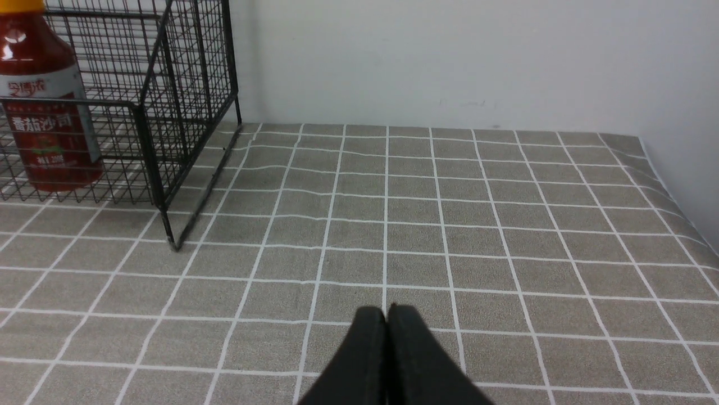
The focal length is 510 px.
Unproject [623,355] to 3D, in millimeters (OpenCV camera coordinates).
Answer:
(158, 90, 320)

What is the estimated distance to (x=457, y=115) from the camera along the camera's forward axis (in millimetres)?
586

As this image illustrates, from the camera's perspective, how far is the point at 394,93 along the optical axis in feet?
1.877

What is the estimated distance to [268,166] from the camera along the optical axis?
1.688 feet

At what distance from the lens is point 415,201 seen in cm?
45.7

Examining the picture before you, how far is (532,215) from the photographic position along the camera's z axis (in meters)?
0.443

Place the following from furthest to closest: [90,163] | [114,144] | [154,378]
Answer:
[114,144] > [90,163] > [154,378]

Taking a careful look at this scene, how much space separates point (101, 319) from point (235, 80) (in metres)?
0.305

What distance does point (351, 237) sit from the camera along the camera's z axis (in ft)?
1.354

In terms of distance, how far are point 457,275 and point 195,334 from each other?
7.29 inches

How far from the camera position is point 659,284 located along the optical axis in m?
0.379

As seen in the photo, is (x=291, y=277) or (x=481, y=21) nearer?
(x=291, y=277)

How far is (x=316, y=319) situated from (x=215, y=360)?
0.067 m

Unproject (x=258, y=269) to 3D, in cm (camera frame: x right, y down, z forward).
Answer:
(-8.3, 4.3, 38.1)

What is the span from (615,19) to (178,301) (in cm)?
49.2

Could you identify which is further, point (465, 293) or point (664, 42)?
point (664, 42)

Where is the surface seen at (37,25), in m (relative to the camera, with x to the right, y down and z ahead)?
(-0.231, -0.130, 0.355)

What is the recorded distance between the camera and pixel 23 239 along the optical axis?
423 mm

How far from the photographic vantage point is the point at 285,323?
0.336m

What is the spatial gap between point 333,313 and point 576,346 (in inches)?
6.17

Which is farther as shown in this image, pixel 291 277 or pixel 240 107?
pixel 240 107

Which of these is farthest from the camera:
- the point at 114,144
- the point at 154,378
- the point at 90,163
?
the point at 114,144

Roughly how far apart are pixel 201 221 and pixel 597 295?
0.316 metres
